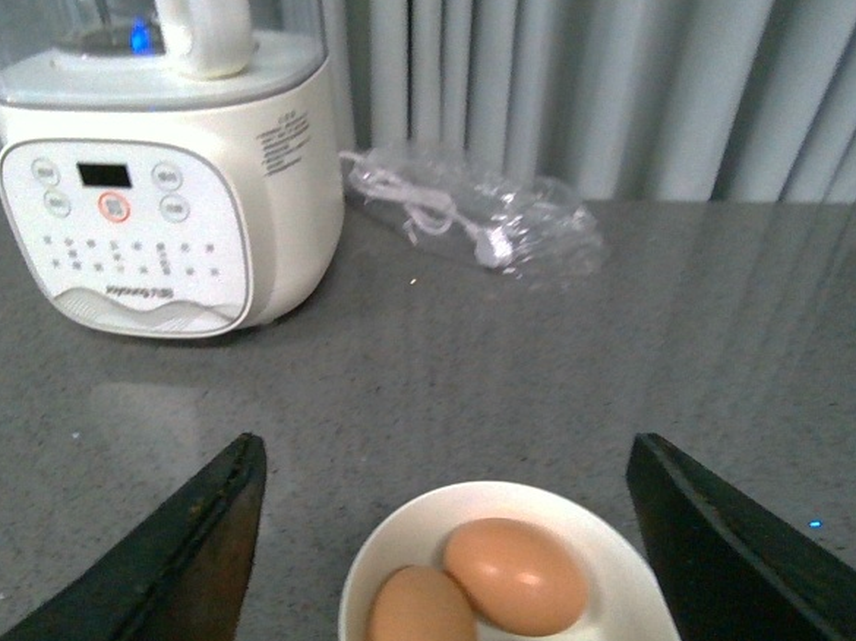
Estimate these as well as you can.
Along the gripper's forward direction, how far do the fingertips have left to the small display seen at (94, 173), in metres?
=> 0.247 m
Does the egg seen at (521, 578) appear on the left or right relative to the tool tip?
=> right
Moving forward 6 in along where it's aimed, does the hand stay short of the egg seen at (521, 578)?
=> nope
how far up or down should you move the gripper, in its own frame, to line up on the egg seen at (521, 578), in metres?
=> down 0.130 m
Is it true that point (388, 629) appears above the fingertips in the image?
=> nope
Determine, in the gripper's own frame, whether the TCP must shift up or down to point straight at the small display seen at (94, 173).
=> down
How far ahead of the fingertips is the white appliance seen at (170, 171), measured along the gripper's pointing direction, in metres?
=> 0.241 m
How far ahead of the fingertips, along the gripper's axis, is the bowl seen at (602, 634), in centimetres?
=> 6.3 cm
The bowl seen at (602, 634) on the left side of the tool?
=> nope
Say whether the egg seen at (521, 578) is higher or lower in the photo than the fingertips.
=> lower
